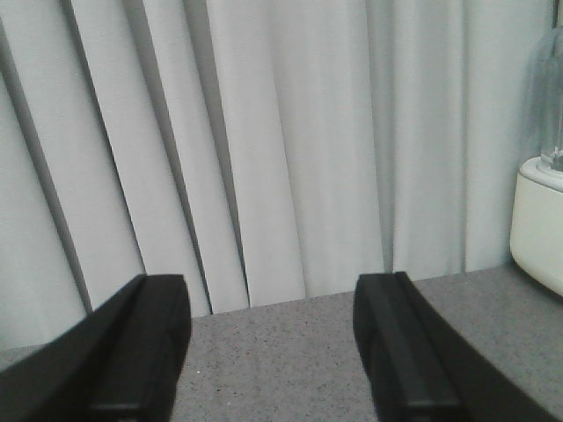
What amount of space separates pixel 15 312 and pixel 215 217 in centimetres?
34.1

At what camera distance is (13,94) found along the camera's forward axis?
0.582 m

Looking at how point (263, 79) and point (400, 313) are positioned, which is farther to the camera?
point (263, 79)

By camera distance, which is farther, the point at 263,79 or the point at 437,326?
the point at 263,79

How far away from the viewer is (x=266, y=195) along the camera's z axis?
63.9cm

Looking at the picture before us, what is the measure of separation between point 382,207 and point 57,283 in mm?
507

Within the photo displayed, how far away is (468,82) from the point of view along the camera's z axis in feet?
2.111

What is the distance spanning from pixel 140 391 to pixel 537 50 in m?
0.685

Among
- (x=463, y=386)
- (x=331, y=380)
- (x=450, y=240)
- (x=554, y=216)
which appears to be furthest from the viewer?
(x=450, y=240)

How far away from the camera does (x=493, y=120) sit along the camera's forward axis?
2.106ft

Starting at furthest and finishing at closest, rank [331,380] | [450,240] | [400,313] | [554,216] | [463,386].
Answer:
[450,240] > [554,216] > [331,380] > [400,313] > [463,386]

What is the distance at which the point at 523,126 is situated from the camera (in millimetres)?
639

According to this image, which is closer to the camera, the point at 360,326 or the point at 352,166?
the point at 360,326

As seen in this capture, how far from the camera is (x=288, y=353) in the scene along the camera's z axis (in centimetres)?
58.8

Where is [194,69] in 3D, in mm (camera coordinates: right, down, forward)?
(-100, -163, 575)

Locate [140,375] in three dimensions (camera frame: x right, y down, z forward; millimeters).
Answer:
(-22, 32, 75)

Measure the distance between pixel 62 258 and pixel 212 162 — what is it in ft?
0.873

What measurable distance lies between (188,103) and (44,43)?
0.189 m

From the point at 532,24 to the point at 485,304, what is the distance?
40.1 cm

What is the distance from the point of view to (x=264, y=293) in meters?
0.692

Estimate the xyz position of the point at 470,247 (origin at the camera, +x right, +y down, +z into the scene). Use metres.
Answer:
(0.326, 0.089, 0.711)

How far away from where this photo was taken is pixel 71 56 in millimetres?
559

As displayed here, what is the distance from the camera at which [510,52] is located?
0.612 metres
